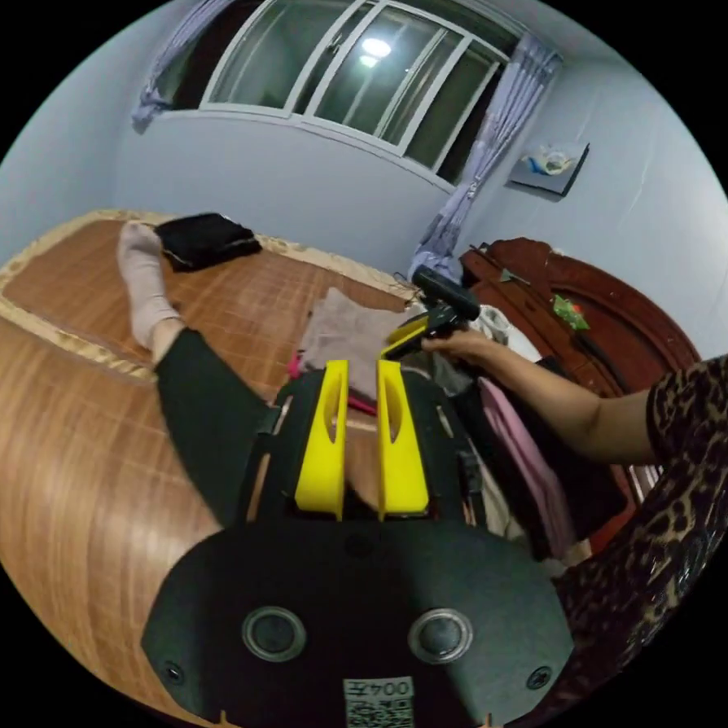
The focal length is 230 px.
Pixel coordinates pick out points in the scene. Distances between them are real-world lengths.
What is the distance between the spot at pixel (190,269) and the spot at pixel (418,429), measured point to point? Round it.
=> 75 centimetres
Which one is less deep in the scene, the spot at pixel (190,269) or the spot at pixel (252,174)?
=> the spot at pixel (190,269)
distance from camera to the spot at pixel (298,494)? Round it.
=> 6 centimetres
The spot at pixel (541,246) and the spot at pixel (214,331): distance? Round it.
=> 157 centimetres
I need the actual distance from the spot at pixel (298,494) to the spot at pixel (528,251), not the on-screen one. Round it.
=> 155 centimetres
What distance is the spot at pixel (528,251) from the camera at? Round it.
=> 105 centimetres
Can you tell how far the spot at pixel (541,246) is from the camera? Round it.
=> 99 centimetres
